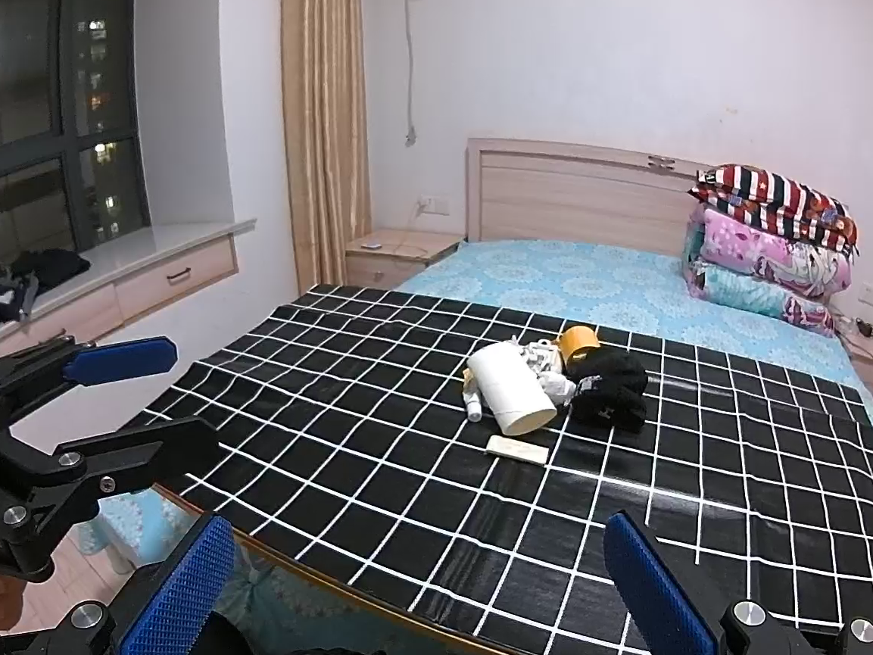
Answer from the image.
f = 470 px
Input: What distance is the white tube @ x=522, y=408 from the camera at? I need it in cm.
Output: Approx. 43.0 cm.
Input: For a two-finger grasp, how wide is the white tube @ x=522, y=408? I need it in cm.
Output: Approx. 5.5 cm.
